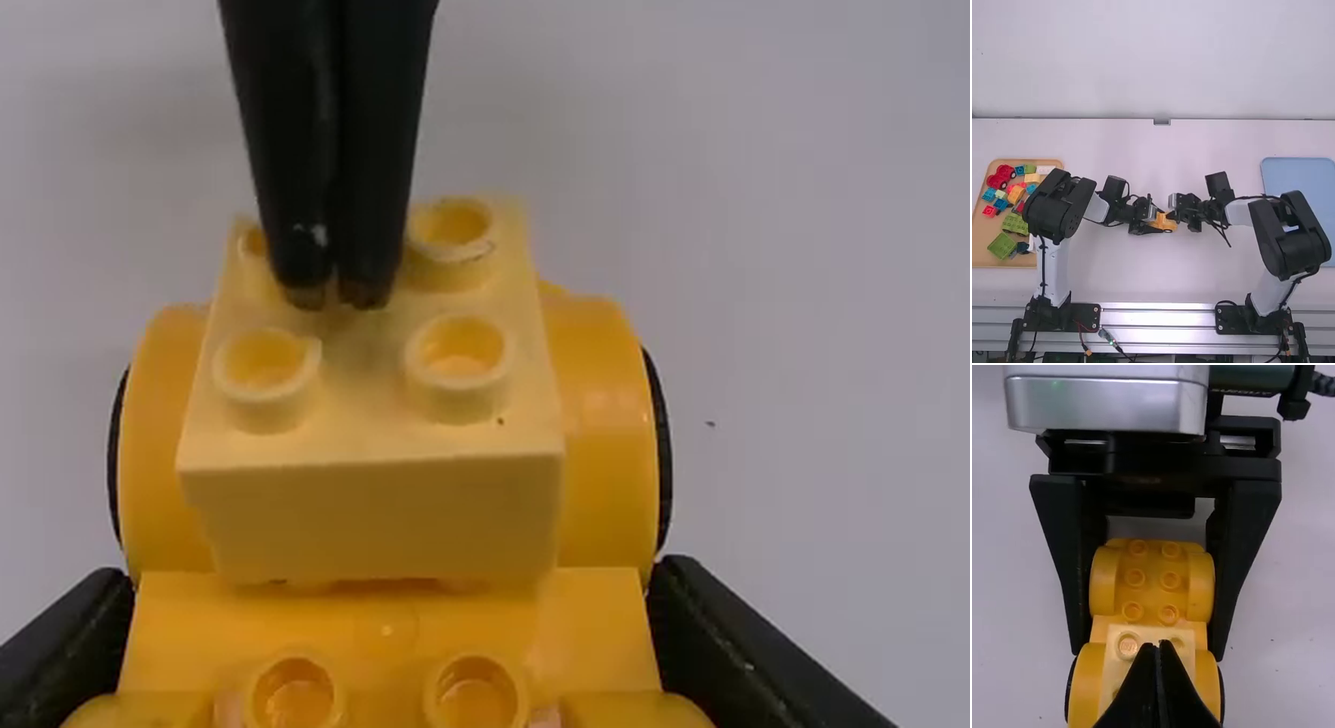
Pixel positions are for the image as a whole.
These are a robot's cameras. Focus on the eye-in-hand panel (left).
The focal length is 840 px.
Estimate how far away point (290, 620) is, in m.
0.081
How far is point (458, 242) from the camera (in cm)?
8.6
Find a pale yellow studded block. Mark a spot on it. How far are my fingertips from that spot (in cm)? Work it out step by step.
Where the fingertips would meet: pixel (391, 613), depth ≈ 9.5 cm
Pale yellow studded block: pixel (379, 506), depth ≈ 7.3 cm
Ahead = object depth - fingertip depth = 7.3 - 9.5 = -2.2 cm
Right of the fingertips ≈ -0.1 cm
Down from the fingertips ≈ -1.7 cm
Distance = sqrt(ahead^2 + right^2 + down^2) = sqrt((-2.2)^2 + (-0.1)^2 + (-1.7)^2) = 2.8 cm
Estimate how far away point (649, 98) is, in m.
0.170
